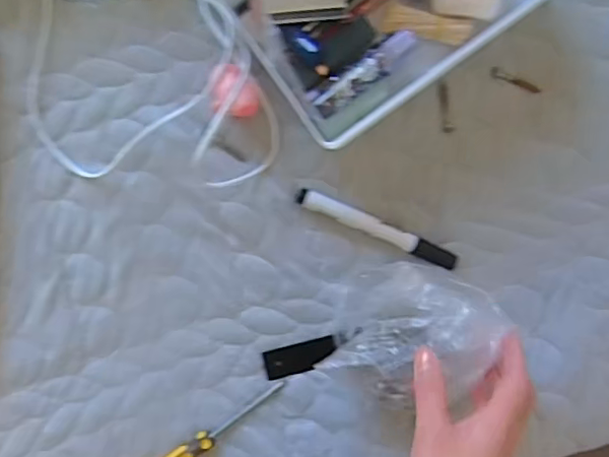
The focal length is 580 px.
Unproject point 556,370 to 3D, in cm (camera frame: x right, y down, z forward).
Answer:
(20.1, 11.3, 46.2)

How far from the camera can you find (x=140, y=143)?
0.450 meters

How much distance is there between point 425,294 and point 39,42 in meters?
0.352

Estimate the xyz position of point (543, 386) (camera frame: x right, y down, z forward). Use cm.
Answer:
(19.1, 12.6, 46.4)

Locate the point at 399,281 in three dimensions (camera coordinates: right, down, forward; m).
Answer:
(0.071, 0.040, 0.434)

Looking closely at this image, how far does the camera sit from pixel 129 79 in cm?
45.6

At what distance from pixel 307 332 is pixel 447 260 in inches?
4.91

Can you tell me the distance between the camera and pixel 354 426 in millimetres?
465

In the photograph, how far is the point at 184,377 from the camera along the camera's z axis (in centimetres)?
47.2

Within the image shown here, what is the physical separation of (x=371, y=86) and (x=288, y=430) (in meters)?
0.278

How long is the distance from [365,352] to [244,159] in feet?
0.571

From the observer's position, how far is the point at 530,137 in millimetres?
460

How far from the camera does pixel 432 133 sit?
451 millimetres

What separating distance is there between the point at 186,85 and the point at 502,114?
25.4cm

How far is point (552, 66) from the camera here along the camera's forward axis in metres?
0.447

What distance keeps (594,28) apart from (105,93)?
391mm

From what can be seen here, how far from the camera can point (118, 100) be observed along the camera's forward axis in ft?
1.495

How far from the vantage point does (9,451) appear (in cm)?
46.3
